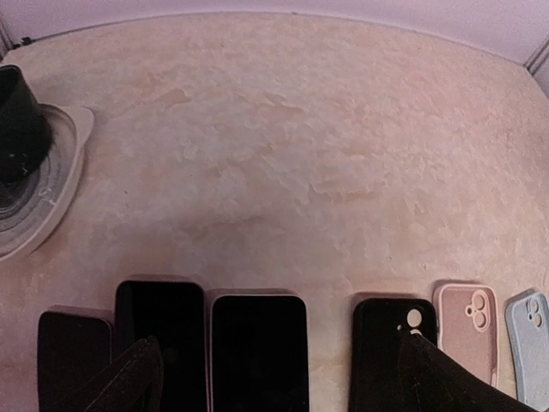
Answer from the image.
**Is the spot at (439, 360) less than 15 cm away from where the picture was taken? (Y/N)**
Y

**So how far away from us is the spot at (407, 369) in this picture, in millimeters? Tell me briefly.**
Relative to the camera, the spot at (407, 369) sits at a depth of 86 mm.

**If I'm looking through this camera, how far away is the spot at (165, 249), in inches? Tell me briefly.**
The range from the camera to the spot at (165, 249) is 9.2 in.

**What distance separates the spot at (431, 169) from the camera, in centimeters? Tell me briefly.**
Seen from the camera, the spot at (431, 169) lies at a depth of 30.5 cm.

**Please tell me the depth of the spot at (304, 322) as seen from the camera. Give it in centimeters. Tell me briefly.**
The depth of the spot at (304, 322) is 21.2 cm.

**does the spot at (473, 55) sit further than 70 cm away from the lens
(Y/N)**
N

